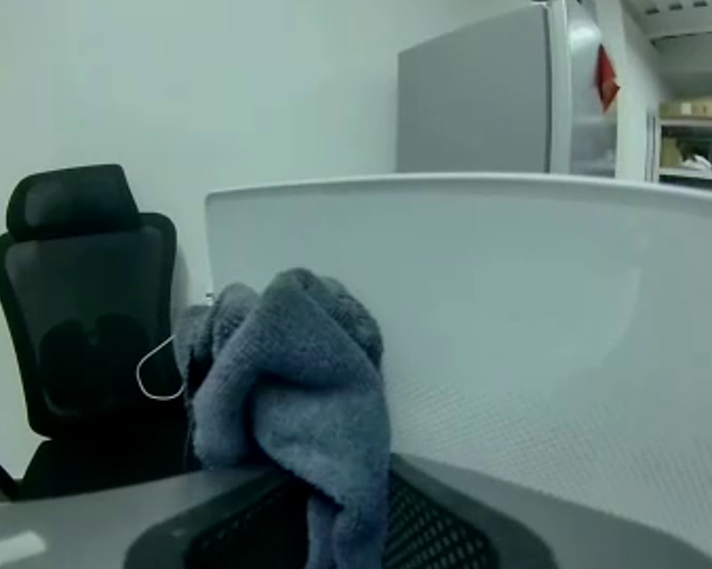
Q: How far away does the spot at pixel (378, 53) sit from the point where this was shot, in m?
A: It's about 0.981 metres away.
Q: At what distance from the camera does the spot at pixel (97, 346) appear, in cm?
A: Looks like 69.7 centimetres.
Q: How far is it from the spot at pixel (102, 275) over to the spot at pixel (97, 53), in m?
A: The distance is about 0.631 metres.
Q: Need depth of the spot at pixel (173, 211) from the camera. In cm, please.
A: That's 84.5 centimetres.
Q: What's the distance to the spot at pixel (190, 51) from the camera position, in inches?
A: It's 29.3 inches away.
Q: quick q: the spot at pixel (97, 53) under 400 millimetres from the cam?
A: No.
